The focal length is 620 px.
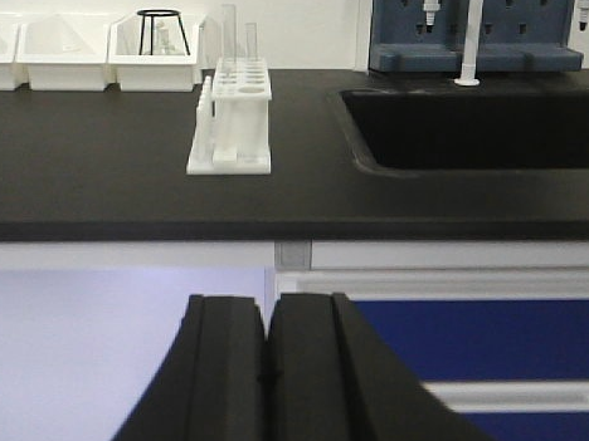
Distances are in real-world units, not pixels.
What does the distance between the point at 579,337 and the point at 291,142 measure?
1.358 feet

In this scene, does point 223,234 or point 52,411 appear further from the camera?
point 52,411

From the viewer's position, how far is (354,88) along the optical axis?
113.9cm

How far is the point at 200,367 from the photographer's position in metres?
0.099

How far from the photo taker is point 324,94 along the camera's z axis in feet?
3.565

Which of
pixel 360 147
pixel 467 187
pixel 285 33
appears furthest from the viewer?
pixel 285 33

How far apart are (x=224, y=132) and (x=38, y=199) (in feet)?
0.728

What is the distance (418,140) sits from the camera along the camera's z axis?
1150mm

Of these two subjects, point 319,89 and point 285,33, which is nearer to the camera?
point 319,89

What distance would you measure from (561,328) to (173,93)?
707 millimetres

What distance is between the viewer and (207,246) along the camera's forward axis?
0.635 m

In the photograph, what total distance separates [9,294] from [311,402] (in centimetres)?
107.8

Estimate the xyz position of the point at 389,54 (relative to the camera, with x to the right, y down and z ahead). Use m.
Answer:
(0.183, -0.321, 1.195)

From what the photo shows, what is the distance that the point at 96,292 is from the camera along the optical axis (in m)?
1.059

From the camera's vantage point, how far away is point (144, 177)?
0.715 m

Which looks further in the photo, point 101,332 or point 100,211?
point 101,332

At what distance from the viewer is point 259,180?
717mm

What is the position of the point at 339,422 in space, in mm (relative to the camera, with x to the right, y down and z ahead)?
(6, 29, 92)

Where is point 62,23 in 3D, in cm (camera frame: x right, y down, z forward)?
(-46.9, -40.0, 122.2)

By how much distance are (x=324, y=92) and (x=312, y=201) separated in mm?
486

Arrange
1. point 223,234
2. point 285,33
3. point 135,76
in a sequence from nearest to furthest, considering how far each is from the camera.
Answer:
point 223,234 < point 135,76 < point 285,33

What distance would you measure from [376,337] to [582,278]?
657 mm

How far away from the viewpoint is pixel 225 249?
25.15 inches
